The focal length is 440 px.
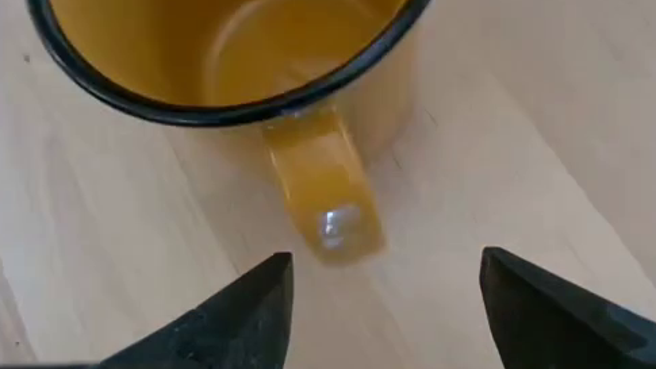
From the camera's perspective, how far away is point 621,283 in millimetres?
163

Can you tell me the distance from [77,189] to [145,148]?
0.036 meters

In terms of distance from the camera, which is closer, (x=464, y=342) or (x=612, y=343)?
(x=612, y=343)

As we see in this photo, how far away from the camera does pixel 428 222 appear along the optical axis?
18.0cm

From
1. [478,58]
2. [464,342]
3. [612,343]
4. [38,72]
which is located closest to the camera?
[612,343]

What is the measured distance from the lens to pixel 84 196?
0.204 metres

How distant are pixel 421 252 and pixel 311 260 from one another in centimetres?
4.5

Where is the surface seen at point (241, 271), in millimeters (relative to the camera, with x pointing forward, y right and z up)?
(186, -36, -37)

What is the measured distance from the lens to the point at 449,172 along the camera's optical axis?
0.183 metres

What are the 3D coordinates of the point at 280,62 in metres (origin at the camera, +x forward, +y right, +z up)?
(0.198, -0.021, 0.054)

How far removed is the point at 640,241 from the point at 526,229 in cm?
4.4

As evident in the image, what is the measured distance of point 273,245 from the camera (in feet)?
0.612

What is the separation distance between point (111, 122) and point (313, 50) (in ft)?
0.331

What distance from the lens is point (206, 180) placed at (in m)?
0.198

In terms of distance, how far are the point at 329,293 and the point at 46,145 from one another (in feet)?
0.500

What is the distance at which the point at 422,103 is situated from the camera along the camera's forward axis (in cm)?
19.2

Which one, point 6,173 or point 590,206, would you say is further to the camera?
point 6,173

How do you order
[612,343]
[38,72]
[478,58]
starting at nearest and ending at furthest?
[612,343] → [478,58] → [38,72]

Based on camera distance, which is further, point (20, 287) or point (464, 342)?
point (20, 287)

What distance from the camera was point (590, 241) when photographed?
0.168 meters

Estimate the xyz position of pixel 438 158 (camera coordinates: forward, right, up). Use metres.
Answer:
(0.186, 0.048, 0.011)

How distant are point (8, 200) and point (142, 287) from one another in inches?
3.16

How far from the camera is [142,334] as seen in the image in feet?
0.608
